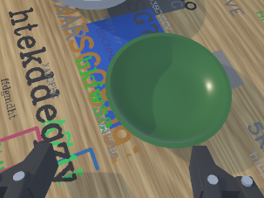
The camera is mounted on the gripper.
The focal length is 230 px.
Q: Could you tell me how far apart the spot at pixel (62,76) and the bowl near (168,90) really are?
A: Approx. 7.6 cm
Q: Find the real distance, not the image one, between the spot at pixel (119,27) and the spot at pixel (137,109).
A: Approx. 7.5 cm
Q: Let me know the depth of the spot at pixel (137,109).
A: Approx. 15.3 cm
